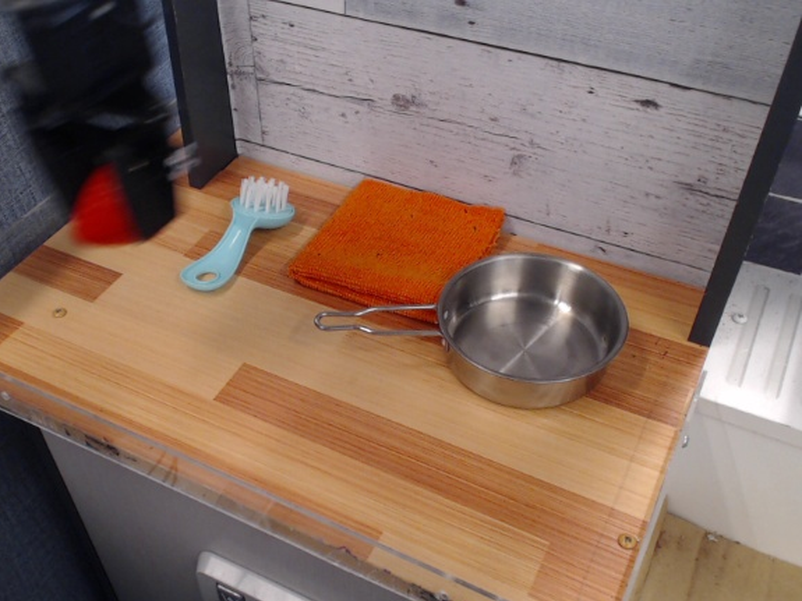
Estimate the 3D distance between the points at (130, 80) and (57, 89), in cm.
3.0
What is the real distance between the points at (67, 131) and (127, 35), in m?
0.06
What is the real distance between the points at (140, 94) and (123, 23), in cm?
3.1
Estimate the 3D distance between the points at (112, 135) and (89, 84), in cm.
2.5
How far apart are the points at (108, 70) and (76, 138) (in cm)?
4.4
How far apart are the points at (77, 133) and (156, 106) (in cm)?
5.9
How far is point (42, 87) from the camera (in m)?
0.37
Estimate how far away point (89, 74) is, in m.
0.34
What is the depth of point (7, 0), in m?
0.32
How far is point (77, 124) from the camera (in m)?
0.38
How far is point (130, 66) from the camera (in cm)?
36.1
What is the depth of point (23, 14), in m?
0.34
